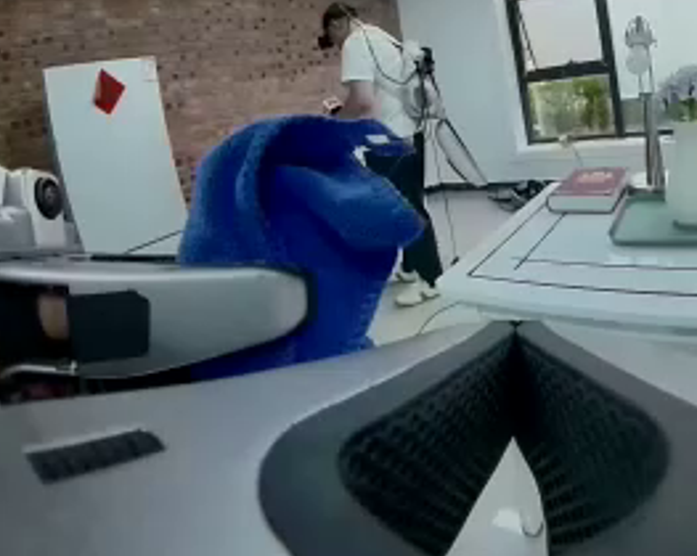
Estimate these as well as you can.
- Depth of the spot at pixel [184, 252] from the viewer? A rough figure will do. Tell me briefly.
- I'd say 17 cm.
- Depth of the spot at pixel [462, 284] from the viewer? A rough figure will do. Tell me briefly.
- I'd say 69 cm.
- Depth of the cloth at [295, 221] from the viewer? A rough figure will do. Tell me briefly.
- I'd say 15 cm.
- Depth of the spot at pixel [547, 104] from the viewer? A rough figure will do. Tell me briefly.
- I'd say 306 cm.
- Depth of the pot at [690, 176] from the viewer? A rough figure will do. Tell me briefly.
- I'd say 51 cm.
- Depth of the spot at pixel [512, 305] from the viewer? A rough figure will do. Tell me briefly.
- I'd say 60 cm.
- Is the spot at pixel [685, 221] in front of the spot at pixel [229, 263], as seen from the camera? Reply YES or NO.
- NO
